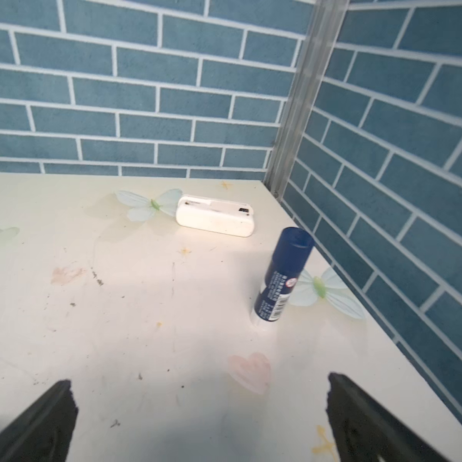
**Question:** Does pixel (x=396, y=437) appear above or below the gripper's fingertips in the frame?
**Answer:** Below.

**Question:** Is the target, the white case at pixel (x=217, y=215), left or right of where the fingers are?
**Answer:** Right.

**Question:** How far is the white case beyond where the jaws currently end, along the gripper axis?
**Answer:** Approx. 26.2 cm.

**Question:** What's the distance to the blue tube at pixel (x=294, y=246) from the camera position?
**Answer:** Approx. 19.6 cm.

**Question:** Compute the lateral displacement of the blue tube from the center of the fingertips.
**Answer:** Right 7.4 cm.

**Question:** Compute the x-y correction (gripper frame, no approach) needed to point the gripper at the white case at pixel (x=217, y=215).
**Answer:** Right 2.8 cm and down 4.0 cm.

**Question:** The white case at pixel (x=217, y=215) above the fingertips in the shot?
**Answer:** Yes.

